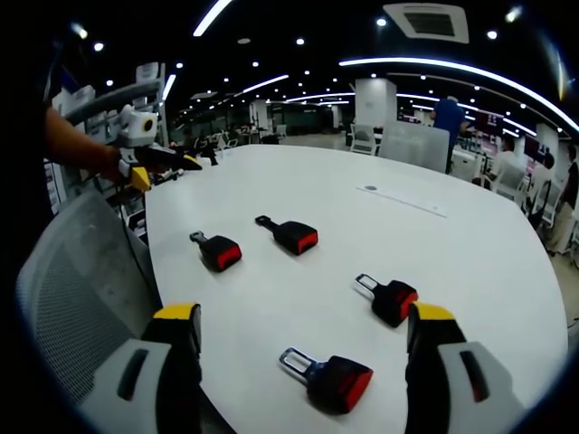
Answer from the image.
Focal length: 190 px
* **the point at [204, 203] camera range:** 0.516 meters.
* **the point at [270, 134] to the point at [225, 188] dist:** 5.905 meters.
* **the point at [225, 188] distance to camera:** 0.622 meters.
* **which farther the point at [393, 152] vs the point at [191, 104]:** The point at [191, 104].
